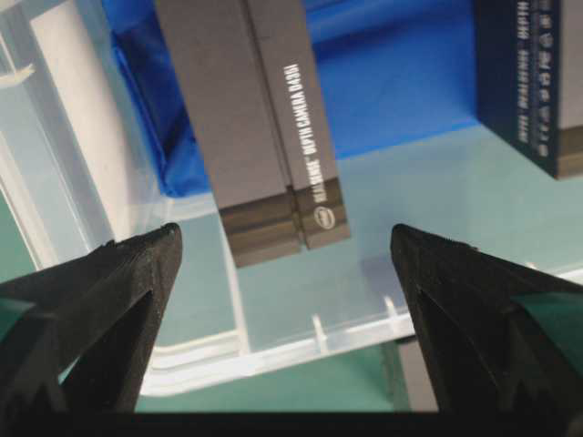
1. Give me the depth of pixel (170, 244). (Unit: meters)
It's roughly 0.154 meters from the lens.
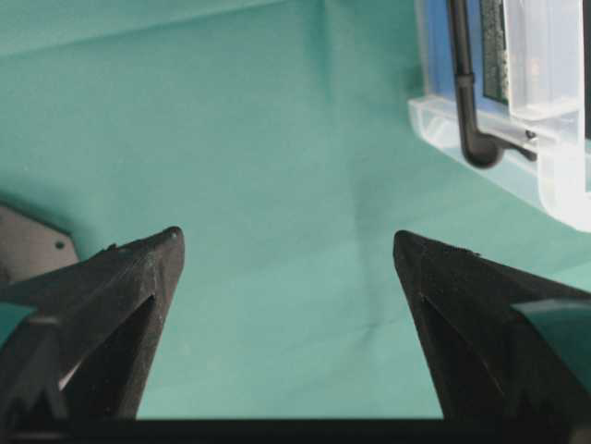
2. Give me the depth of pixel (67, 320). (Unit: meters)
It's roughly 0.096 meters from the lens.
